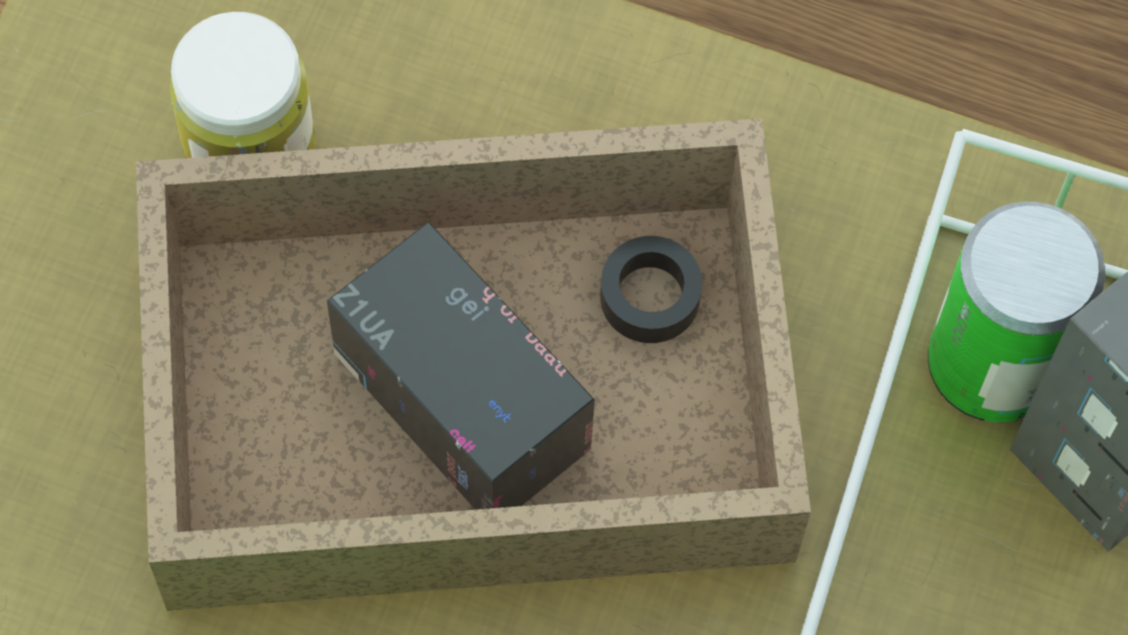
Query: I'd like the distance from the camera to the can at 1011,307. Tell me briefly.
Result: Roughly 4.3ft.
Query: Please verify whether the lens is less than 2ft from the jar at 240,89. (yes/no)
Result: no
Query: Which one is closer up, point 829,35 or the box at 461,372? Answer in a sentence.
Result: The box at 461,372 is the nearer one.
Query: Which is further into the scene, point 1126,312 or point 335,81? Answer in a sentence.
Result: Point 335,81 is farther.
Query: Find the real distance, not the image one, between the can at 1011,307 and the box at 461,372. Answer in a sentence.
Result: It comes to 0.8ft.
